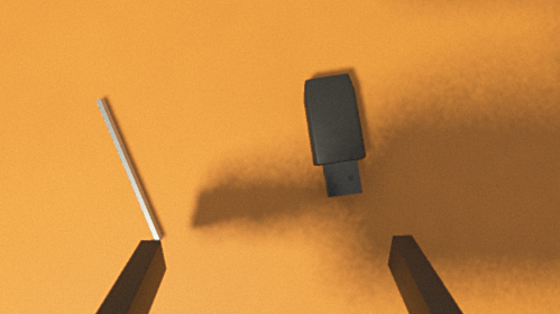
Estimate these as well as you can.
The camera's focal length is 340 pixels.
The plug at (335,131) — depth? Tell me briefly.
Somewhere near 12.0 cm.
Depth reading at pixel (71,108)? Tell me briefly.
Close to 13.2 cm.
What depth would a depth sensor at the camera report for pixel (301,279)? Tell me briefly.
12.2 cm.
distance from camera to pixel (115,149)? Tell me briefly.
12.9 cm, roughly.
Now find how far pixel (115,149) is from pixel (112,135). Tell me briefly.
It's about 0.5 cm.
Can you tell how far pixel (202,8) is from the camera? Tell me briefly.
13.5 cm.
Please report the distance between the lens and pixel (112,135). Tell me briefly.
Pixel (112,135) sits about 12.7 cm away.
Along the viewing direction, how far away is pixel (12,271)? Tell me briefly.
Its depth is about 12.5 cm.
